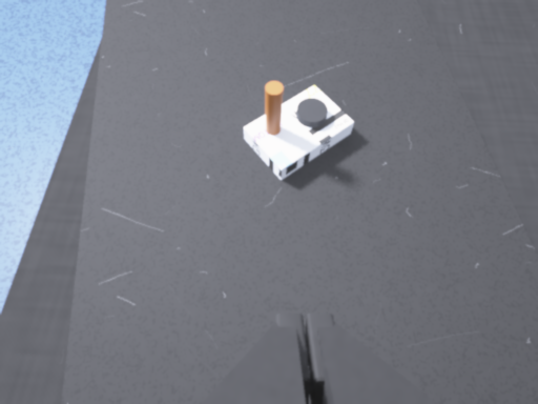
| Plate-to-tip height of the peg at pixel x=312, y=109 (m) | 0.006 |
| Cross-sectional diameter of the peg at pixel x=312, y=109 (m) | 0.021 |
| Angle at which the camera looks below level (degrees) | 64 |
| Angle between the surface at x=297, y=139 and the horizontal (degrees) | 0 |
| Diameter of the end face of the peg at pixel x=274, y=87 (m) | 0.011 |
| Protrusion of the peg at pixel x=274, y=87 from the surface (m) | 0.039 |
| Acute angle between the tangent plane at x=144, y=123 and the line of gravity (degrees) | 90 |
